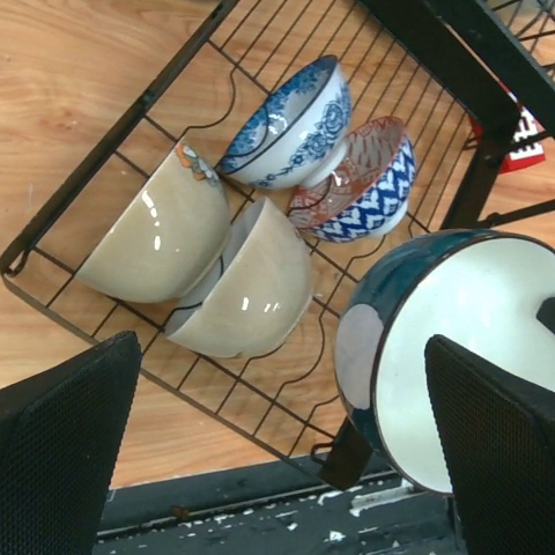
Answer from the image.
Where, right or left, would the beige bowl at (158, 249) be in a top-bottom flipped copy of the picture?
Answer:
left
Of left or right, which half of the picture lacks the part of the dish rack at (421, 80)?
Answer:
left
If you read the photo like a line of Hebrew text, does the beige bowl at (158, 249) come before or after the middle?
Answer:
after
